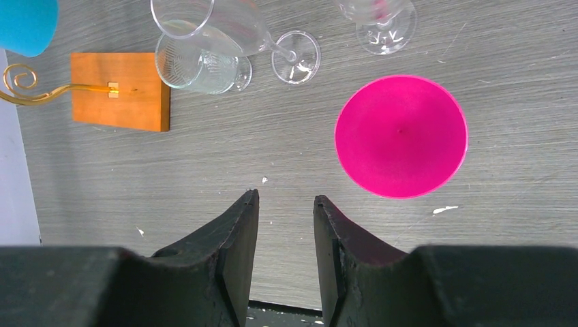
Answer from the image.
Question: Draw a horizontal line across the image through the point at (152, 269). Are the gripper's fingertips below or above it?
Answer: above

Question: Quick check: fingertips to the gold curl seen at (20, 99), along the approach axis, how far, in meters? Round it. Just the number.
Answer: 0.22

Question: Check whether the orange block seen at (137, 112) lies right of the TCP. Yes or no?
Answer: no

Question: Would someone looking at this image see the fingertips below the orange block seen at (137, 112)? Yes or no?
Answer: yes

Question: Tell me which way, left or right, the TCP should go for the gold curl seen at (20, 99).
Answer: left

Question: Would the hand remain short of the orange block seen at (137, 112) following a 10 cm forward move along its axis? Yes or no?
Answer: yes

